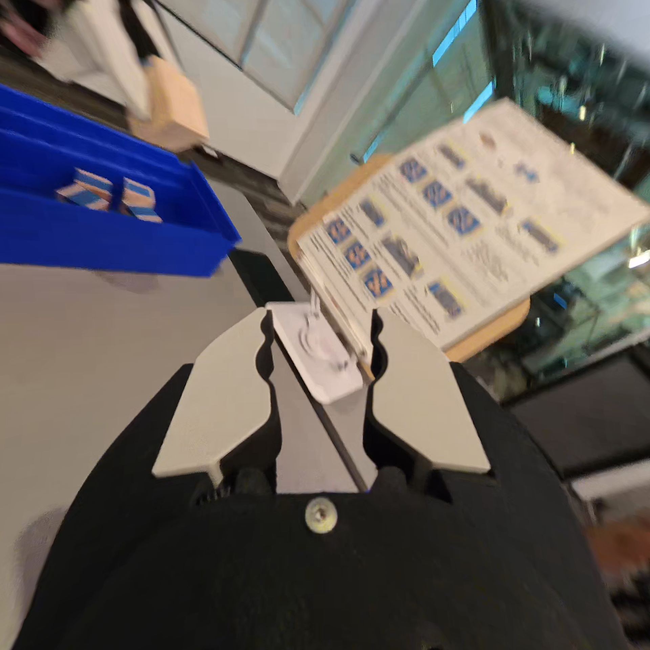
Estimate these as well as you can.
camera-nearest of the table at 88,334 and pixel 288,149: table at 88,334
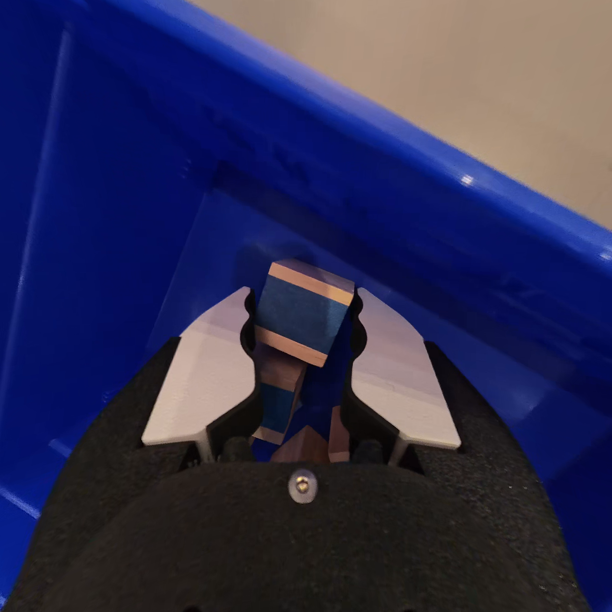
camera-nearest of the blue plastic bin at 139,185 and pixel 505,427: pixel 505,427
